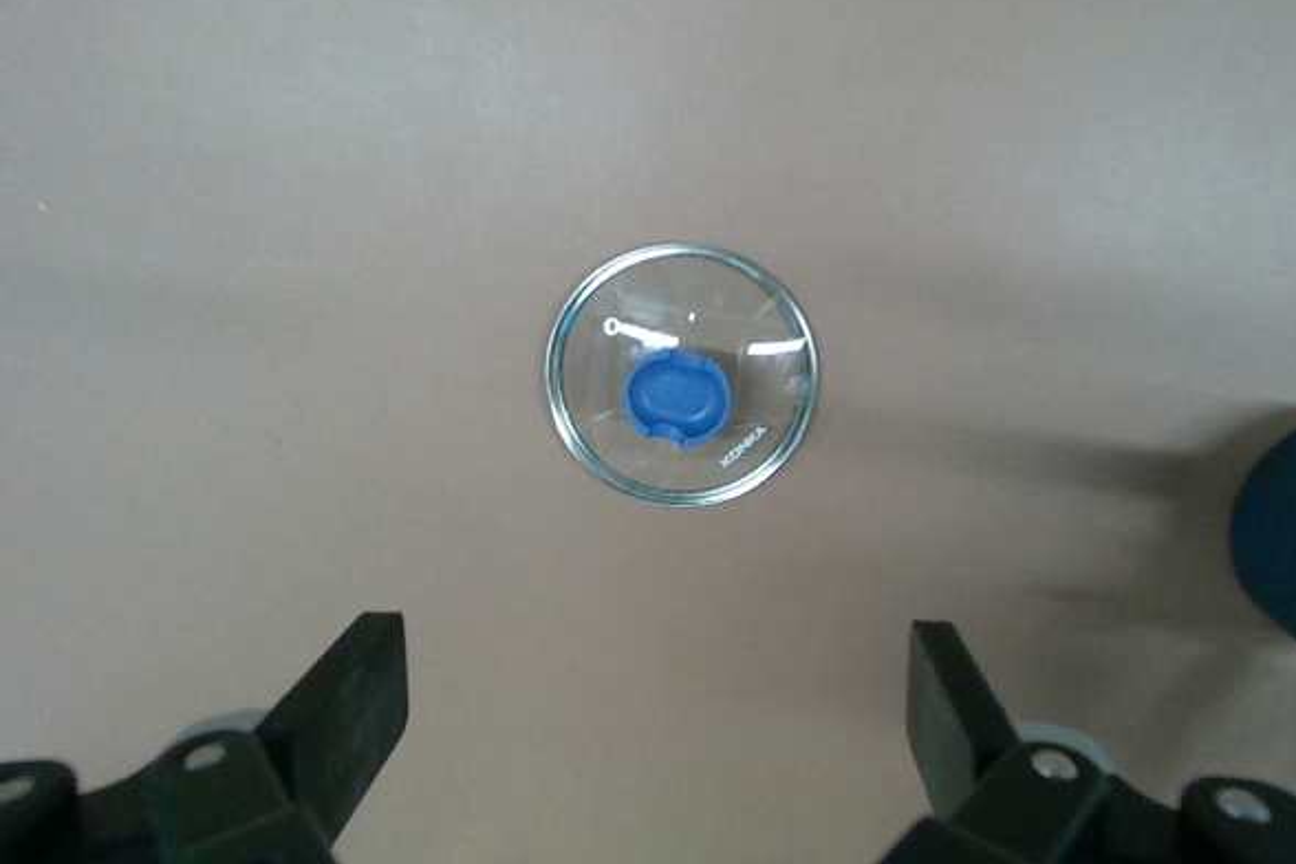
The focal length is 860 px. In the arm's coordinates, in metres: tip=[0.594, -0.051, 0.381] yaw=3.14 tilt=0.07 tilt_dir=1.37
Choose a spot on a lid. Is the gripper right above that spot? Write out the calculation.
Lid: at (682, 375)
Where the gripper would land: (702, 363)
Gap right in the image ≈ -0.012 m
Gap up in the image ≈ -0.007 m
Image right, in the arm's axes = (cos(yaw), sin(yaw)) = (cos(3.14), sin(3.14)) = (-1.000, 0.002)
Image up, in the arm's axes = (-sin(yaw), cos(yaw)) = (-0.002, -1.000)
Move = gap right · image right + gap up · image up = -0.012 · (-1.000, 0.002) + (-0.007) · (-0.002, -1.000) = (0.012, 0.007) m
Target = tip + move = (0.594, -0.051) + (0.012, 0.007) = (0.606, -0.044) m
Length of the move = √(0.012² + 0.007²) = 0.014 m
Lined up (within 0.02 m)? 0.014 < 0.02, so yes
